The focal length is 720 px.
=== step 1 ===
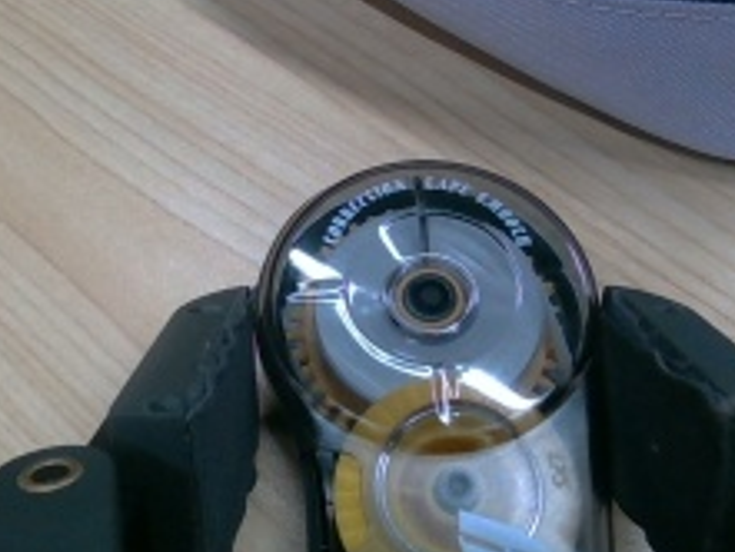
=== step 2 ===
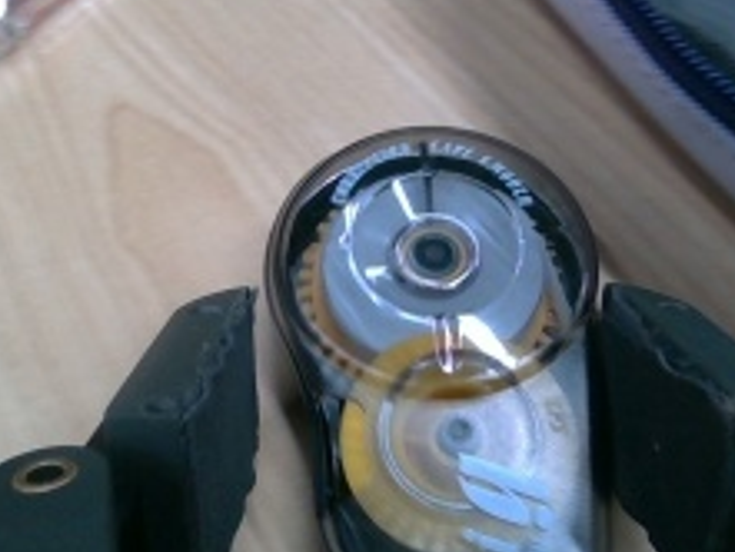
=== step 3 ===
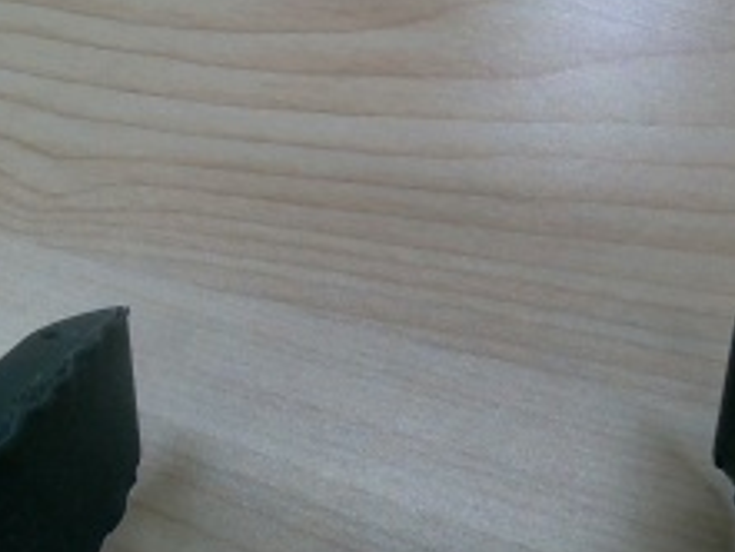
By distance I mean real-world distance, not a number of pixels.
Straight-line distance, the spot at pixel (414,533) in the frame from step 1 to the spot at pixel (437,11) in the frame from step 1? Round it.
About 10 cm.
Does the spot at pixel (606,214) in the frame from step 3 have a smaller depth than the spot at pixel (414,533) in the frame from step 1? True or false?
False.
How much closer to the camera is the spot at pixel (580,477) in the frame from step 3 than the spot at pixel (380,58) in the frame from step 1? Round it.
4 cm.
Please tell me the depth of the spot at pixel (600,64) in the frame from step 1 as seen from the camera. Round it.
About 12 cm.
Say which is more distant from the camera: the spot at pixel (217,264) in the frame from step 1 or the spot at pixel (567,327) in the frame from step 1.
The spot at pixel (217,264) in the frame from step 1.
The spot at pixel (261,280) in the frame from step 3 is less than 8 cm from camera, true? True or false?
False.
